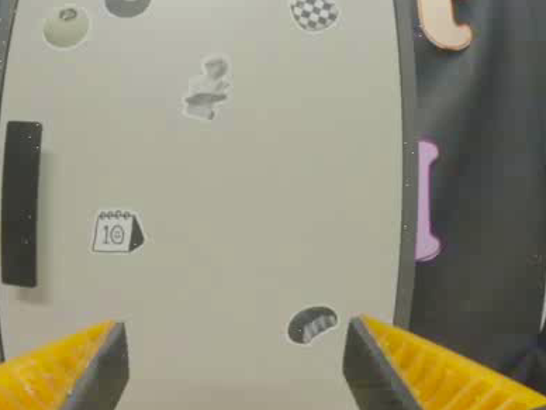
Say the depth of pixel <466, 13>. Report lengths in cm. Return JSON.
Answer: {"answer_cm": 106}
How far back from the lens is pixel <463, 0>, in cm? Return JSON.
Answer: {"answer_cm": 106}
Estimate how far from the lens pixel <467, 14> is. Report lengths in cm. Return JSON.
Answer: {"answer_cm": 106}
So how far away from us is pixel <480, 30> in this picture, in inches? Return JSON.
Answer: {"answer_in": 41}
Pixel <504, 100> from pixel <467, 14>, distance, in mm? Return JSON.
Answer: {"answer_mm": 296}
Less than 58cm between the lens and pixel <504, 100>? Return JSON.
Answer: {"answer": false}
